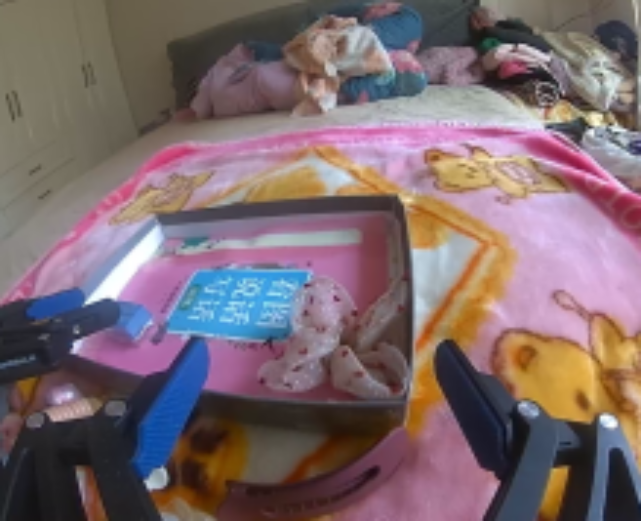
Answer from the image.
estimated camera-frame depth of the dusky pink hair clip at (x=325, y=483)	12.1 centimeters
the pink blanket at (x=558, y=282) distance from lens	21.4 centimeters
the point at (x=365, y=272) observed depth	27.3 centimeters
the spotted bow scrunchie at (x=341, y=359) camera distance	16.3 centimeters
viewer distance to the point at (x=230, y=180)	52.4 centimeters
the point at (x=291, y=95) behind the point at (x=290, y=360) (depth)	93.1 centimeters
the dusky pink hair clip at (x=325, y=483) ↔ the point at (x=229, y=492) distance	4.8 centimeters
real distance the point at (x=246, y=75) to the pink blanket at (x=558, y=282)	139.0 centimeters
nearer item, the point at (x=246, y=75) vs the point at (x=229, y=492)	the point at (x=229, y=492)
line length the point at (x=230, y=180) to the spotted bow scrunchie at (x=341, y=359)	44.1 centimeters
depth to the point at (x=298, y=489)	11.9 centimeters
